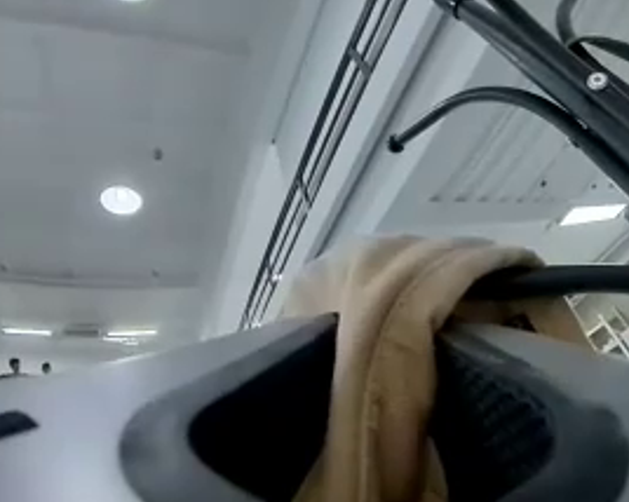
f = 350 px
Question: Could you estimate how far point (113, 259) is from the camera? (in metres) Leave out the unit.
Answer: 6.6

Question: From the camera's point of view, which is nearer: point (256, 22) or point (231, 104)?
Answer: point (256, 22)

Question: What's the range from the camera to point (395, 80)? (in metres) Leave out the unit.
Answer: 1.4

Question: What is the distance between the camera and point (447, 127)? (in metres) Leave out the unit.
Answer: 1.3

Question: What's the camera depth reading for point (275, 78)? (in metres) Leave out the unit.
Answer: 3.5

Question: camera to point (404, 106) distance pls
(in metres) Leave out the unit.
Answer: 1.4

Question: Measure the straight-line distance from point (395, 80) to point (447, 127). (in metres) Leave out the unit.
Answer: 0.3

